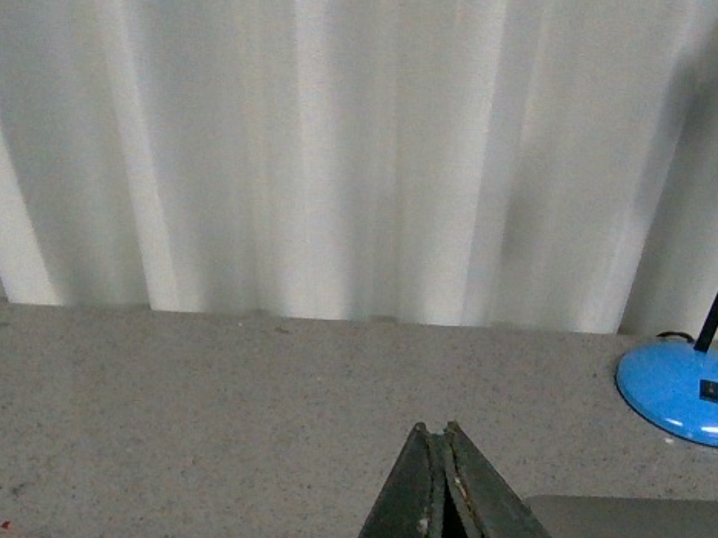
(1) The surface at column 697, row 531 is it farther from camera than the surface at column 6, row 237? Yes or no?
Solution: No.
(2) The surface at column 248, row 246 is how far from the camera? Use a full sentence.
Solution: The camera sees the surface at column 248, row 246 at a depth of 64.6 cm.
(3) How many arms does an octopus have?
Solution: An octopus has eight arms.
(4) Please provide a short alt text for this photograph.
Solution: Gripper over a mostly empty grey surface
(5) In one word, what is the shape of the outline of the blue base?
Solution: Round
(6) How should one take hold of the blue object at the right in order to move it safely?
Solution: Hold it by its base
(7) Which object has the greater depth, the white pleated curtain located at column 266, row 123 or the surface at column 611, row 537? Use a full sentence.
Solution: Of the white pleated curtain located at column 266, row 123 and the surface at column 611, row 537, the one farther from the camera is the white pleated curtain located at column 266, row 123.
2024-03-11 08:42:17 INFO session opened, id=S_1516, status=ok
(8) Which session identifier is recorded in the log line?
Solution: S_1516
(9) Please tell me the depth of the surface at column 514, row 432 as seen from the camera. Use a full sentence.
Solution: The distance from the camera to the surface at column 514, row 432 is 50.2 cm.
